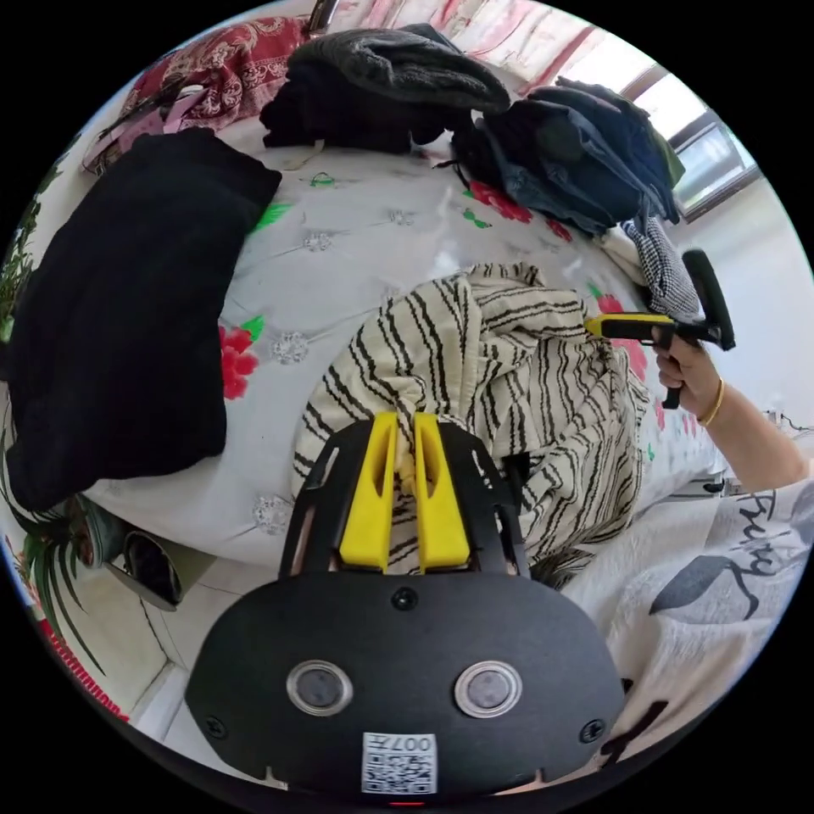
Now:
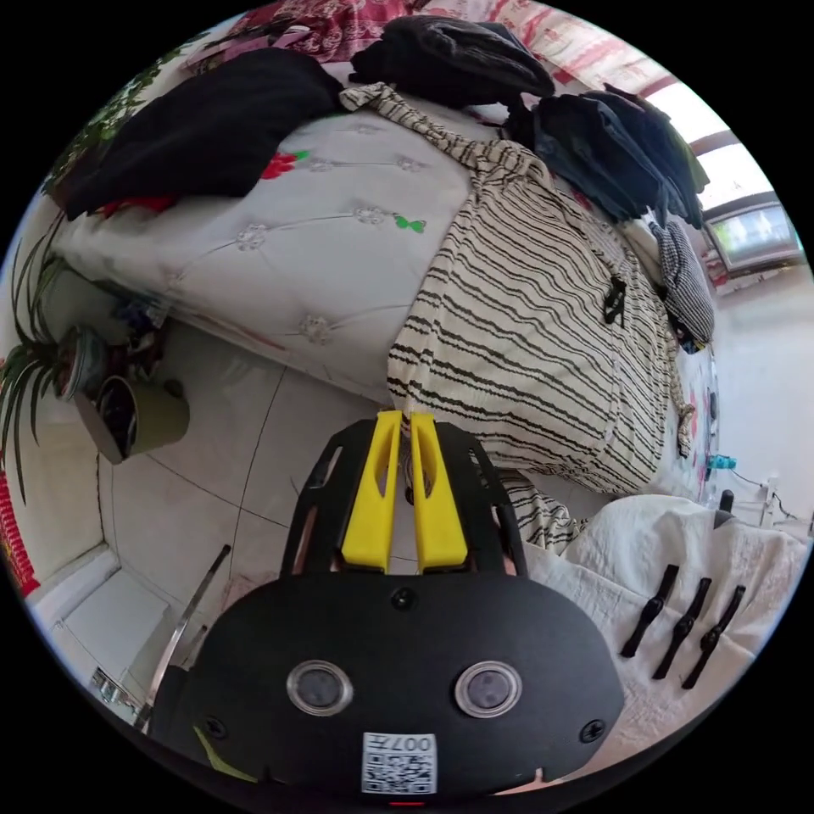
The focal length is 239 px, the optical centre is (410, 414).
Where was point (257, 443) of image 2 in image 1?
hidden
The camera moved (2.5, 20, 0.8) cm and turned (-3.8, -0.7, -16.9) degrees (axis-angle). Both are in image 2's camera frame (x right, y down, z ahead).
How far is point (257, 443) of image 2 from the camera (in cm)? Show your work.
Match in image 1: hidden, so can't triangulate
Estimated depth ≈ 79.0 cm
